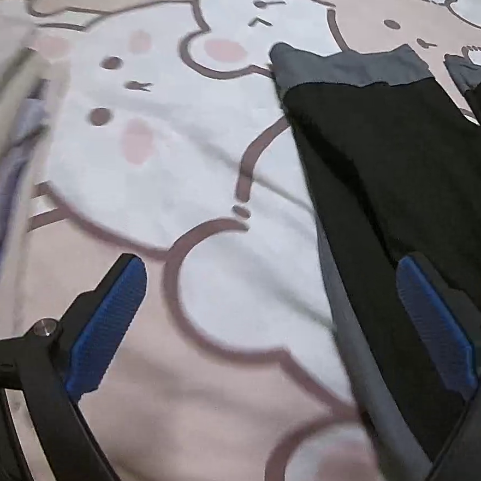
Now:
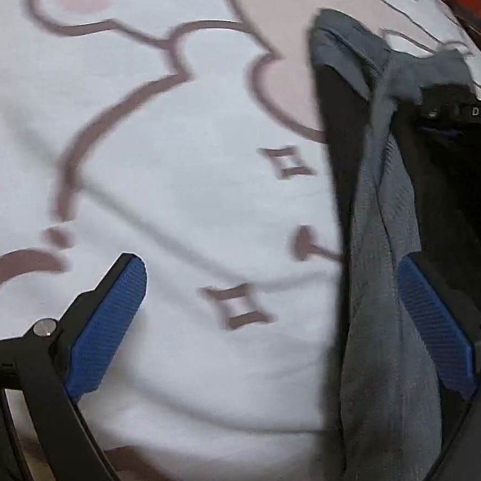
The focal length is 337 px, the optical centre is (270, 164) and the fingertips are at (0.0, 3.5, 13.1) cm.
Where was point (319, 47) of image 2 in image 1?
[414, 72]
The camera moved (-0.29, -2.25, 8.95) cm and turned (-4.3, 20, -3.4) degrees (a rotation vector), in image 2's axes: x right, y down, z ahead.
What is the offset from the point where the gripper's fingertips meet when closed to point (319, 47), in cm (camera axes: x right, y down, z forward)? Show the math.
In image 1: (414, 72)
Lens distortion: too large to triangulate
Depth ≈ 28.5 cm
Right of the camera ≈ 4.4 cm
Down from the camera ≈ -10.4 cm
Offset = (right, down, depth) − fingertips = (4.4, -10.4, 28.5) − (0.0, 3.5, 13.1) = (4.4, -13.9, 15.4) cm
Between the fingers? no
